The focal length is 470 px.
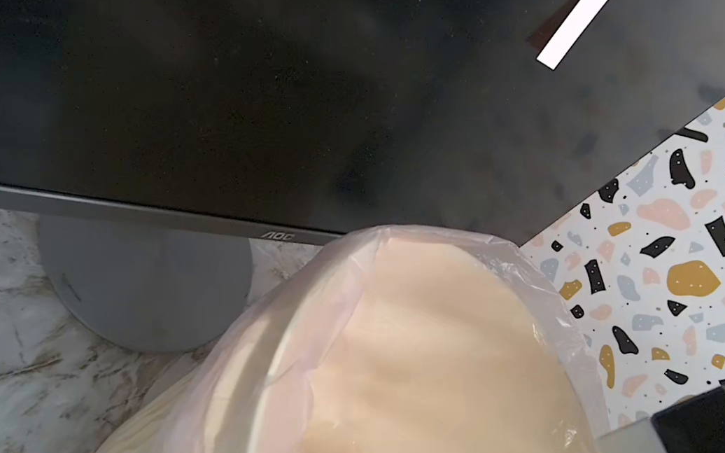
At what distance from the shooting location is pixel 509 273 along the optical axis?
273mm

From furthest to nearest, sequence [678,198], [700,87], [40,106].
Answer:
[678,198]
[700,87]
[40,106]

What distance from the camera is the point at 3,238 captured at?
0.381 meters

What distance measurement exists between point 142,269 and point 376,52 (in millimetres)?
320

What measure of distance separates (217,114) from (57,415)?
0.929 feet

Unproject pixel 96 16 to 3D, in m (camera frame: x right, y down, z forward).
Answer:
(-0.092, -0.068, 0.168)

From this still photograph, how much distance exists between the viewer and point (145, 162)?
22.8 cm

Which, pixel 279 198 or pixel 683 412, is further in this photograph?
pixel 279 198

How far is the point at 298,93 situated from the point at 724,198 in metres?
0.688

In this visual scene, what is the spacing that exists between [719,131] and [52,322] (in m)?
0.824

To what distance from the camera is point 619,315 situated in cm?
74.5

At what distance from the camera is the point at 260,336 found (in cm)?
16.2

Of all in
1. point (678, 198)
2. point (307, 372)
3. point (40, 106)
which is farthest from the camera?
point (678, 198)

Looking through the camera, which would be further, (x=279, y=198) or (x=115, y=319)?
(x=115, y=319)

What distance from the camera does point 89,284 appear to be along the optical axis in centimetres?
40.2

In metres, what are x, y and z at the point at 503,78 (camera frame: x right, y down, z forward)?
(0.080, -0.078, 0.270)

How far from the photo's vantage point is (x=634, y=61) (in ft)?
0.990

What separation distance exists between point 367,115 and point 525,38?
0.091 meters

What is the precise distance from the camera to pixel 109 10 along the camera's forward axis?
0.167 meters

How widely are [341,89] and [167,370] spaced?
1.023ft

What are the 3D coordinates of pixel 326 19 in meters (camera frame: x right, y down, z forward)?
(-0.015, -0.080, 0.200)

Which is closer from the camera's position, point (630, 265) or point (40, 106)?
point (40, 106)

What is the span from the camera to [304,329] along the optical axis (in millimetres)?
164
